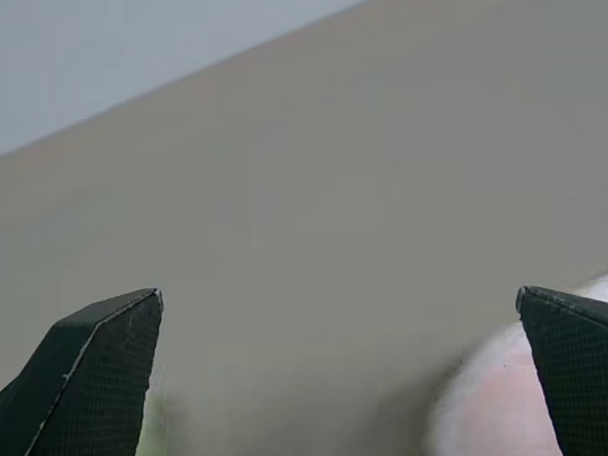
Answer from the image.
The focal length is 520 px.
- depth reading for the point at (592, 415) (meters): 0.078
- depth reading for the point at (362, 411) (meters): 0.193
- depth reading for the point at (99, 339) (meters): 0.074
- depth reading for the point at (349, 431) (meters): 0.188
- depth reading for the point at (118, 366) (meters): 0.080
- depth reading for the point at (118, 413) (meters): 0.078
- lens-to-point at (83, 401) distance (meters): 0.067
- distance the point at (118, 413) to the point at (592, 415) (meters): 0.072
